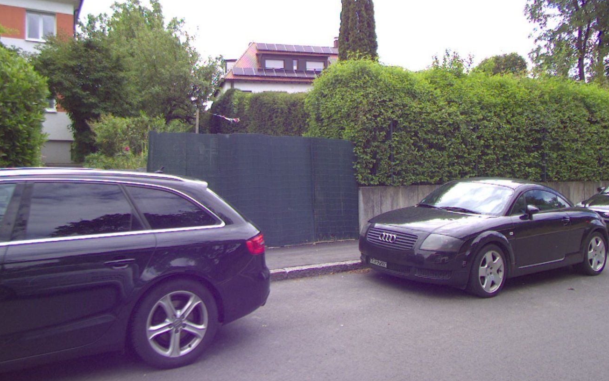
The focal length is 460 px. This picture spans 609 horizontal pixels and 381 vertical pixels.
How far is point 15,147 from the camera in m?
6.40

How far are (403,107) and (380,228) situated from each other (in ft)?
14.0

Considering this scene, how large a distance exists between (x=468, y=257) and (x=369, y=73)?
503cm

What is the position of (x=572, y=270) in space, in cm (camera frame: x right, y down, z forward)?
(382, 110, 696)

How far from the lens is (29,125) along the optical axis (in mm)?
6628

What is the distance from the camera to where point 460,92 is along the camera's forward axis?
10.7 metres

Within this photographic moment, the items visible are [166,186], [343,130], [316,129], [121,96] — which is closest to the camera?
[166,186]

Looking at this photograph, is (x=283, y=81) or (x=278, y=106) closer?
(x=278, y=106)

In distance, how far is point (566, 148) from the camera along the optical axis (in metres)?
12.4

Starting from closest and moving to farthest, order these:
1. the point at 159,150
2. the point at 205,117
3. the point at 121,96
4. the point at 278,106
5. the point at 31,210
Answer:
1. the point at 31,210
2. the point at 159,150
3. the point at 278,106
4. the point at 121,96
5. the point at 205,117

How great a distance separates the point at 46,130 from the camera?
7.47 meters

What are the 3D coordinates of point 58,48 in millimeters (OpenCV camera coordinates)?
(-8095, -4474, 14369)

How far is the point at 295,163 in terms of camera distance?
802cm

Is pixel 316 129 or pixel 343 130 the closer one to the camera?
pixel 343 130

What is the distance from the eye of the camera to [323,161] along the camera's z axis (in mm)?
8363

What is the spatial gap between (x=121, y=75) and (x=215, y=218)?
13.1 m

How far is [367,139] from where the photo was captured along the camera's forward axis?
936cm

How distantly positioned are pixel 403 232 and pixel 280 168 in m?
2.84

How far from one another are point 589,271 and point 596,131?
7.69 metres

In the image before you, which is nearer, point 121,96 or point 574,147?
point 574,147

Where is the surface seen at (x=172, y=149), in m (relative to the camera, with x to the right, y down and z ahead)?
(-1.98, -0.59, 6.76)

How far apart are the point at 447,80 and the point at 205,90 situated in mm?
11853

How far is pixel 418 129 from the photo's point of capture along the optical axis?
9616 mm
